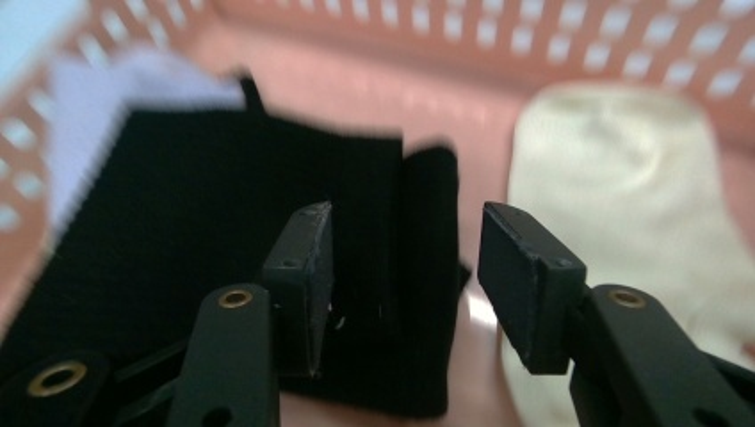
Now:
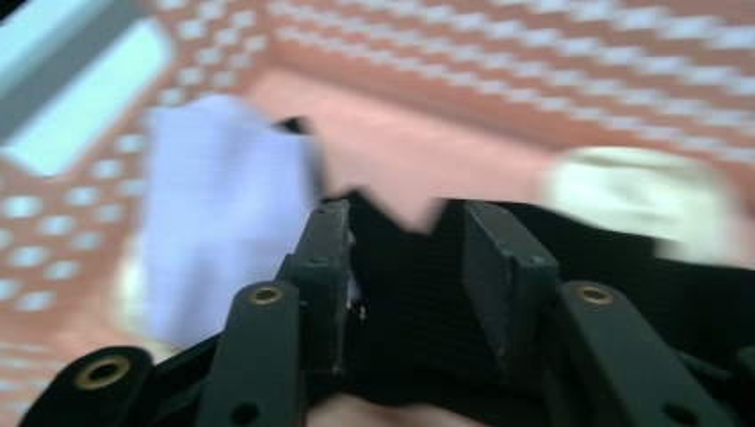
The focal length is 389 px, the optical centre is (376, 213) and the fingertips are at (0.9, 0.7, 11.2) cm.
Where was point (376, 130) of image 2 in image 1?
[332, 79]
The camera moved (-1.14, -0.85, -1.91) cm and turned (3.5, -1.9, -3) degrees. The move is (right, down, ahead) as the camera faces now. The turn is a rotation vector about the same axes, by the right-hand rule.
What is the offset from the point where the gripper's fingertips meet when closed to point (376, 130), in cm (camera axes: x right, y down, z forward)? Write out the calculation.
Same point in image 1: (332, 79)
Lens distortion: small
Without the rotation = (332, 79) rotated by (-3.5, 1.9, 3) degrees = (352, 104)
Shift in y = 104 - 130 = -26 px
Pixels from centre = 104 - 213 = -109 px
Depth = (focal length * move down - pixels from centre * move ahead) / shift = (389 * (-0.85) - (-109) * (-1.91)) / (-26) = (-330.65 - 208.19) / (-26) = -538.84 / (-26) = 20.7 cm
Right of the camera = (x - centre x) * depth / focal length = (376 - 376) * 20.7 / 389 = 0.0 cm
Down from the camera = (y - centre y) * depth / focal length = (130 - 213) * 20.7 / 389 = -4.4 cm
From the fingertips = (right, down, depth) - fingertips = (0.0, -4.4, 20.7) - (0.9, 0.7, 11.2) = (-0.9, -5.1, 9.5) cm
If I closed now, would that point be between the fingertips? no
